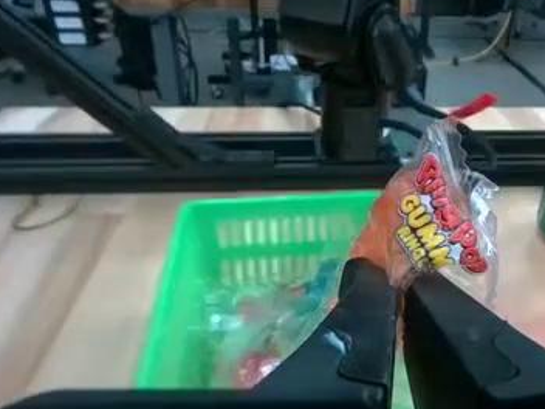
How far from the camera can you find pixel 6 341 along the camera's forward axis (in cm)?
28.4

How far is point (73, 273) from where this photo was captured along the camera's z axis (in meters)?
0.331

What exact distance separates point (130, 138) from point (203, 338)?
199 millimetres

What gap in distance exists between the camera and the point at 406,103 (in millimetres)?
378

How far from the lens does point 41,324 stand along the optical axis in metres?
0.293

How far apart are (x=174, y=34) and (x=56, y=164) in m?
1.137

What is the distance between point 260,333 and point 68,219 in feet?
0.690

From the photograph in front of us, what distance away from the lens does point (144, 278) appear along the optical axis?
0.322 meters

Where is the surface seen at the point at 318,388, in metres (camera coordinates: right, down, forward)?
(0.005, 0.021, 0.057)

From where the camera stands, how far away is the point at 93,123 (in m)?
0.535

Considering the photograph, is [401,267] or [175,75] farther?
[175,75]

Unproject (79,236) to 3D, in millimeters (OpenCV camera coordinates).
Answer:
(-128, 21, 367)

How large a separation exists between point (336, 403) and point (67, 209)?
1.298ft

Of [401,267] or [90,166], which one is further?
[90,166]

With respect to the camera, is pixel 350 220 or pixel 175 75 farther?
pixel 175 75

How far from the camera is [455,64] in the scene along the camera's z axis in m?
3.484

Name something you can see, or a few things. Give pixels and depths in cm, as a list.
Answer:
- green basket (229, 274): 29.2 cm
- gummy packet (442, 228): 9.7 cm

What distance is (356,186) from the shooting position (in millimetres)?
398
